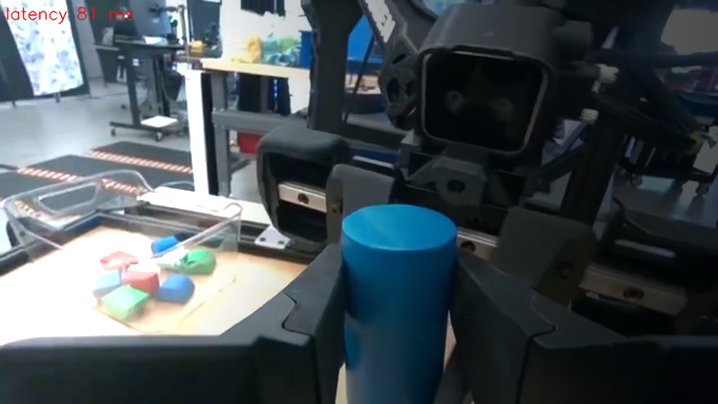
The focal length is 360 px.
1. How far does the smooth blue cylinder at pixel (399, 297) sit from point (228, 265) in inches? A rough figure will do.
~18 in
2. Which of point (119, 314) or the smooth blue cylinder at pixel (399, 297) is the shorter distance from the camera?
the smooth blue cylinder at pixel (399, 297)
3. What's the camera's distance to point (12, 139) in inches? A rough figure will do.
~130 in
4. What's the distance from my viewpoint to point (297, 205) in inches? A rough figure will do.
~7 in
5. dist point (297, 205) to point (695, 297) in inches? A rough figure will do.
~6 in
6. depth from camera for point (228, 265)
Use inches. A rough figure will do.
~19 in
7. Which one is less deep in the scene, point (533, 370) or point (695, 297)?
point (533, 370)
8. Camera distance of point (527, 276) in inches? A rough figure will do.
~5 in
